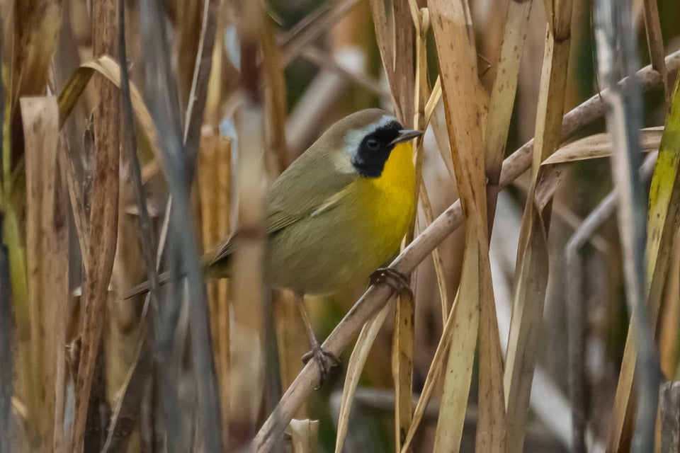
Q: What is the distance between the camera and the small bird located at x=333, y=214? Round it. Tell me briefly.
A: Maybe 46 centimeters.
